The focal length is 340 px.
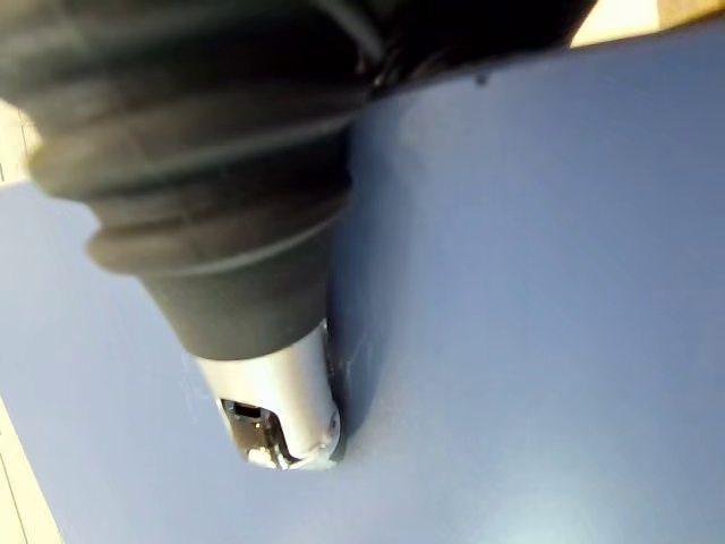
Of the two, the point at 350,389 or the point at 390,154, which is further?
the point at 350,389

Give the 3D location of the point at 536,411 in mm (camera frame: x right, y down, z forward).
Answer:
(41, 28, 77)

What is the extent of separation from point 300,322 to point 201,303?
0.020 meters

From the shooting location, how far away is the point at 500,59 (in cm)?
6.3

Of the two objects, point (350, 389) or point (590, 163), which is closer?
point (590, 163)

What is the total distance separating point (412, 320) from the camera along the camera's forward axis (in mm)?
79

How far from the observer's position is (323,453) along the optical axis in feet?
0.294

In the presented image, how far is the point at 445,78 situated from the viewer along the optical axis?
6.3cm

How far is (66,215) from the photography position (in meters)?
0.101

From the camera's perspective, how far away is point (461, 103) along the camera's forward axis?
0.063m

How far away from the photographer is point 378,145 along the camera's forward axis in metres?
0.069

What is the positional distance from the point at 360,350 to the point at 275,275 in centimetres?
3.3

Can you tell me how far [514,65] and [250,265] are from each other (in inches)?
2.28

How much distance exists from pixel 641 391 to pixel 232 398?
0.290ft

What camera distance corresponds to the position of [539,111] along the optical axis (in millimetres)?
60

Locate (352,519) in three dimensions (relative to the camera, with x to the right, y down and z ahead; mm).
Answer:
(0, 71, 103)

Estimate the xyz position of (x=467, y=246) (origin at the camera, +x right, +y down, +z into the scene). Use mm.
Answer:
(24, -8, 70)

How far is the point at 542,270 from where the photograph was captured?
67 mm

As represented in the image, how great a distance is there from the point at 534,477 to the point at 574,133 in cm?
7.7
